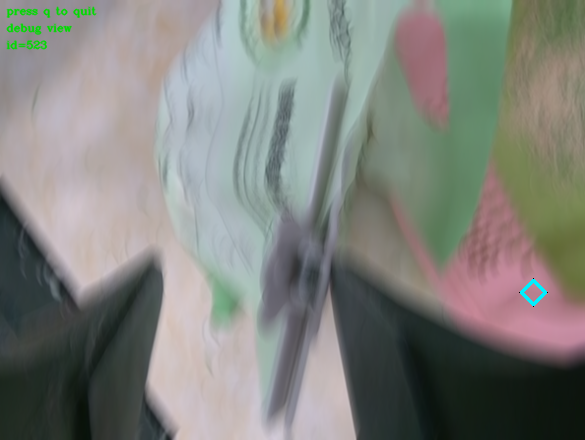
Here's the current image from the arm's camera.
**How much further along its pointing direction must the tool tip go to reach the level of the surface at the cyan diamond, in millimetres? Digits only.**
57

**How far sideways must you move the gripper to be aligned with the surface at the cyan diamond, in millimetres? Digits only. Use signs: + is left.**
-185

